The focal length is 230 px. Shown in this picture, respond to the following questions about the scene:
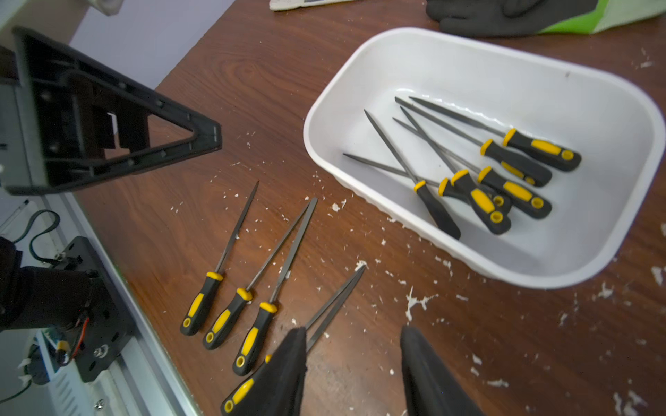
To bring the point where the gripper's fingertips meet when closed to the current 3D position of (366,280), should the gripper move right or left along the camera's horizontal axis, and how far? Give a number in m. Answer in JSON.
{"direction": "right", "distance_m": 0.024}

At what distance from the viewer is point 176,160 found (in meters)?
0.14

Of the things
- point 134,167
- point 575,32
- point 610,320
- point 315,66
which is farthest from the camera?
point 315,66

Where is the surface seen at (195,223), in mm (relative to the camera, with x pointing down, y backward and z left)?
(20, -323, 204)

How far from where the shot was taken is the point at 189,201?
34.3cm

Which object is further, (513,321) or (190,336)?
(190,336)

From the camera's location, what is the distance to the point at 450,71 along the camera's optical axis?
235mm

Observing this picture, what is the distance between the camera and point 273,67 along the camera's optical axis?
405mm

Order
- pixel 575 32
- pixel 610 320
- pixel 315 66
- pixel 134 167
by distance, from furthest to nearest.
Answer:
pixel 315 66 > pixel 575 32 > pixel 610 320 > pixel 134 167

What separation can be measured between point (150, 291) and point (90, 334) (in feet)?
0.25

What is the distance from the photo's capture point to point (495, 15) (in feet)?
0.93

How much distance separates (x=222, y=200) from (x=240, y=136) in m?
0.10

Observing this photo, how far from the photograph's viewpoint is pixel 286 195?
297 mm

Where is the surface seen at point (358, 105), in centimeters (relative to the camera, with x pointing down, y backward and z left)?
(-11.8, -28.6, -2.1)

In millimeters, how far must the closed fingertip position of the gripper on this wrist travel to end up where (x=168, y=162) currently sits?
140

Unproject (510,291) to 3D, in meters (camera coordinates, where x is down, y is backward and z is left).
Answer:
(0.065, -0.196, -0.141)

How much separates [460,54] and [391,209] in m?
0.16

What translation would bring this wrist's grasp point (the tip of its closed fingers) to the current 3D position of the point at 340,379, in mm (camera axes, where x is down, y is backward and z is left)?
(91, -112, 2)

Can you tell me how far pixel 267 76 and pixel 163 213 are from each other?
26.5cm

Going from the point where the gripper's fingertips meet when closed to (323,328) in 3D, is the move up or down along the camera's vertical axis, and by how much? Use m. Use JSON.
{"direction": "down", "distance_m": 0.056}

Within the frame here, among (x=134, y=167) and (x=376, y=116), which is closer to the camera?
(x=134, y=167)

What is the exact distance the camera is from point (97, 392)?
27.0cm

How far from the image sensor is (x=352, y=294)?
0.23m

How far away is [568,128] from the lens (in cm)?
19.7

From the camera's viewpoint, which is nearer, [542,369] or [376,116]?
[542,369]

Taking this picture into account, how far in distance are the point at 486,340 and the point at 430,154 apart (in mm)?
170

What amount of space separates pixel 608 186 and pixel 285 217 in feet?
0.94
